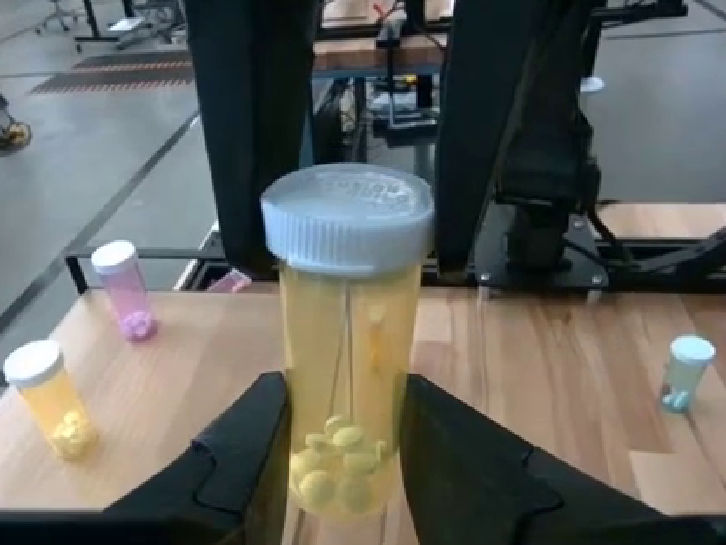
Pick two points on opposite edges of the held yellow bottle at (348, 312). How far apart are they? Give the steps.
Actual span ≈ 6.4 cm
Opposite edges: (348, 164), (348, 518)
Apparent span = 518 − 164 = 354 px
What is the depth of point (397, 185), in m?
0.094
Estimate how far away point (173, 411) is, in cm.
31.1
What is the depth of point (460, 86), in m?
0.096
